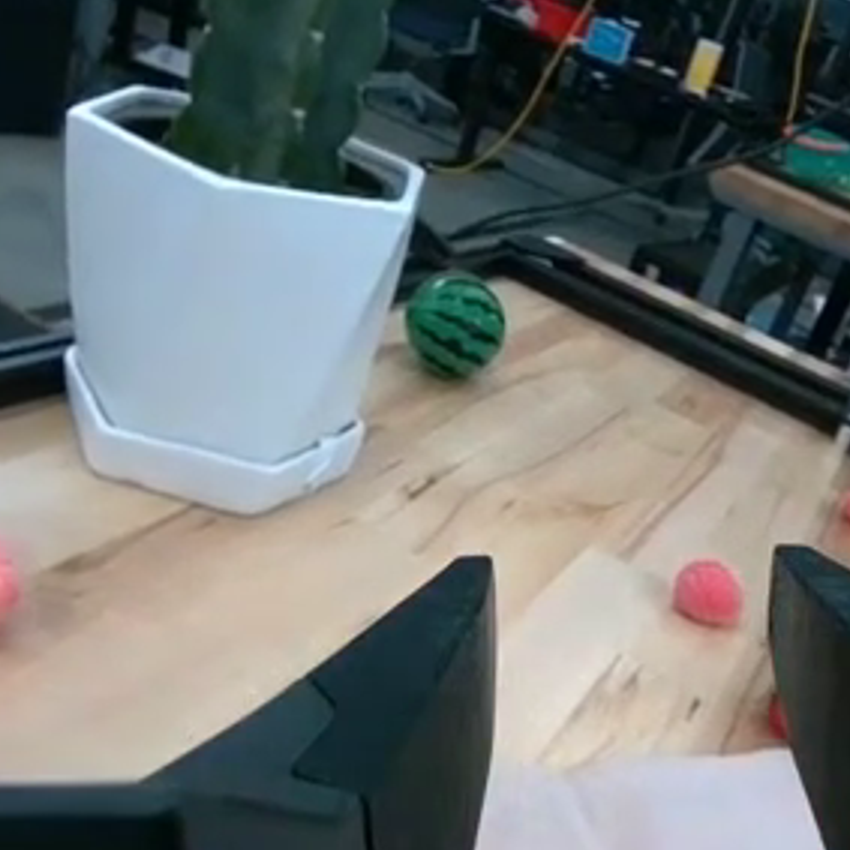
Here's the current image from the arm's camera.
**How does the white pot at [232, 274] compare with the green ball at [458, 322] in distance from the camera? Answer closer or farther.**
closer

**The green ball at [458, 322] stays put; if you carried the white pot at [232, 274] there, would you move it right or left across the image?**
right

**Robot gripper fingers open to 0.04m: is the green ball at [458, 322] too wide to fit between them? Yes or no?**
yes

